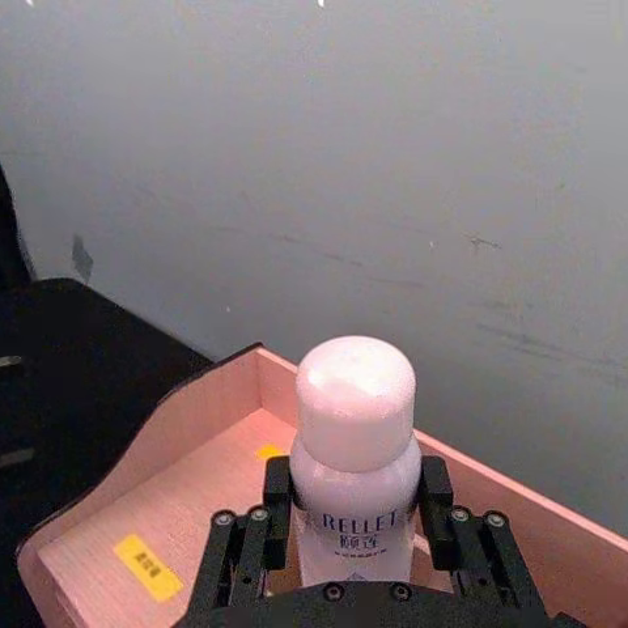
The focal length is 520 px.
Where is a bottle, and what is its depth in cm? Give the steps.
Position in the image: (356, 458)
Edge pixels: (290, 462), (420, 457)
Span in pixels = sqrt((420 - 290)**2 + (462 - 457)**2) = 130 px
Actual span ~ 3.7 cm
Depth = focal length * actual span / span in pixels = 520 * 3.7 / 130 = 14.8 cm
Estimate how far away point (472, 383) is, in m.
0.38
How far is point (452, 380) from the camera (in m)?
0.39
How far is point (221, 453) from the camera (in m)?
0.36
